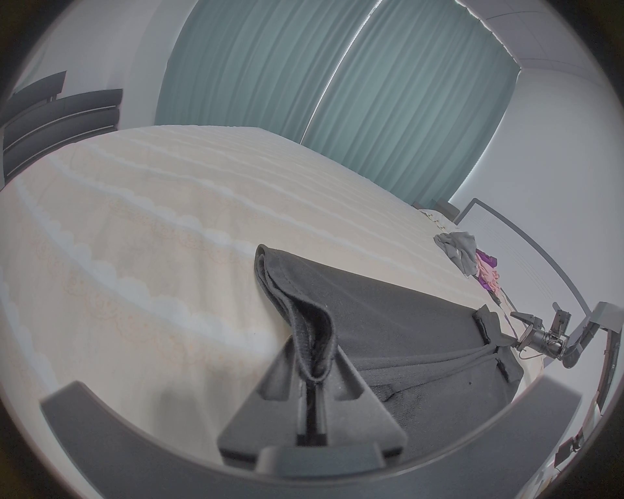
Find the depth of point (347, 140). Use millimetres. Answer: The depth is 1322 mm.
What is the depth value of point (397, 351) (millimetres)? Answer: About 120 mm from the camera.
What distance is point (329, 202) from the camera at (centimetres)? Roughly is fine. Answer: It's about 33 cm away.
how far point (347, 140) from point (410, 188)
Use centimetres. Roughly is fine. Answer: I get 83 cm.
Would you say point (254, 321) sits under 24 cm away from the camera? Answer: Yes
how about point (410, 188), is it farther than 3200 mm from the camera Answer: No
